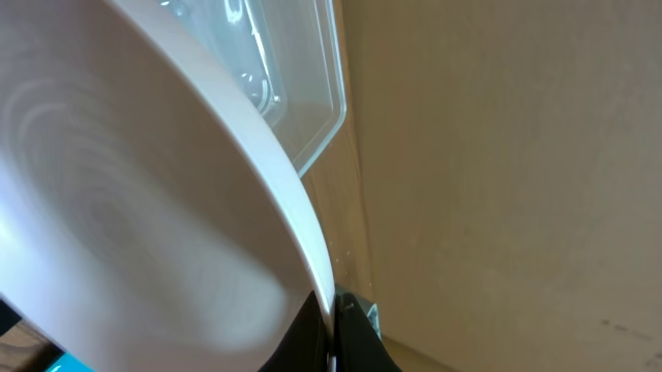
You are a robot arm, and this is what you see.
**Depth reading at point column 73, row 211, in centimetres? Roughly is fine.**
Around 12 centimetres.

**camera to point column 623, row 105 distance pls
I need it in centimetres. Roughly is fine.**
It's roughly 42 centimetres from the lens.

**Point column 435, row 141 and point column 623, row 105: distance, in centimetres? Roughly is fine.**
roughly 26 centimetres

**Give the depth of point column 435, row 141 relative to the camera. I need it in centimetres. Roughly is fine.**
I'd say 60 centimetres.

